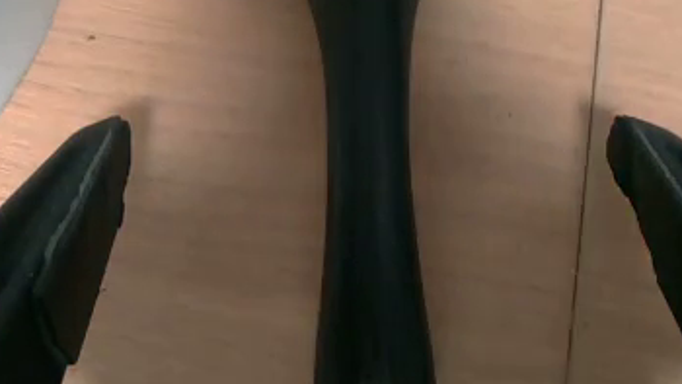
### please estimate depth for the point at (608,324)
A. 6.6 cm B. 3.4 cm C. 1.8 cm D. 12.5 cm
D

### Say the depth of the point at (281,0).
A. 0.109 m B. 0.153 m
B

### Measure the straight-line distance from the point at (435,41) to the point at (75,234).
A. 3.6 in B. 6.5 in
A

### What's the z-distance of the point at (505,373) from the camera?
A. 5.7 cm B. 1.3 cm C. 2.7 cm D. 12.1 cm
D

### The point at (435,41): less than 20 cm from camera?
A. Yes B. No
A

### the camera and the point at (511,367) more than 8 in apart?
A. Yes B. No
B

